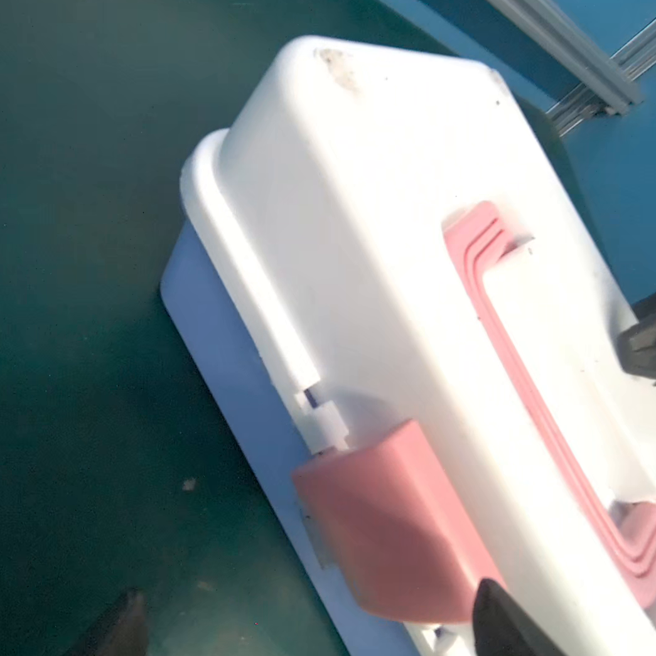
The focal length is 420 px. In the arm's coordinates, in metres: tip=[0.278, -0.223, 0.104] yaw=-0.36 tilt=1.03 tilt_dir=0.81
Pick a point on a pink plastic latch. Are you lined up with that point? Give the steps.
Pink plastic latch: pixel (388, 530)
Where the gripper would land if lowered vertically: (177, 578)
Gap right in the picture ≈ 0.023 m
Gap up in the picture ≈ 0.011 m
Picture right, in the arm's axes = (cos(yaw), sin(yaw)) = (cos(-0.36), sin(-0.36)) = (0.936, -0.352)
Picture up, in the arm's axes = (-sin(yaw), cos(yaw)) = (0.352, 0.936)
Move = gap right × picture right + gap up × picture up = 0.023 × (0.936, -0.352) + 0.011 × (0.352, 0.936) = (0.025, 0.002) m
New position = tip + move = (0.278, -0.223) + (0.025, 0.002) = (0.303, -0.221) m
Length of the move = √(0.025² + 0.002²) = 0.025 m
Lined up (within 0.02 m)? 0.025 ≥ 0.02, so no
